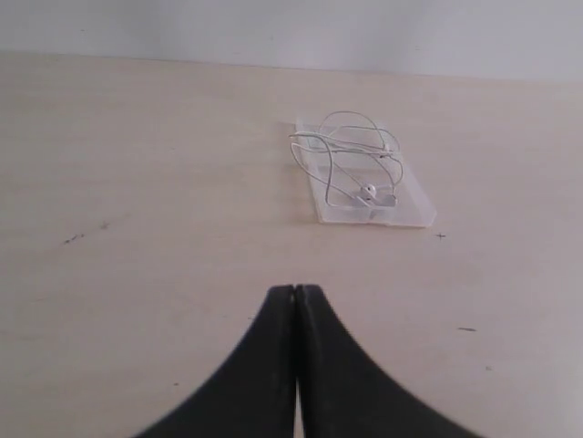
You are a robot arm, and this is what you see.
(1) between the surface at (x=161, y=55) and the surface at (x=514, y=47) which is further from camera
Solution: the surface at (x=514, y=47)
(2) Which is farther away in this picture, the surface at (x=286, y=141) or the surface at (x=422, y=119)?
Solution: the surface at (x=422, y=119)
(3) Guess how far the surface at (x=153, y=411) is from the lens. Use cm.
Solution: 25.5 cm
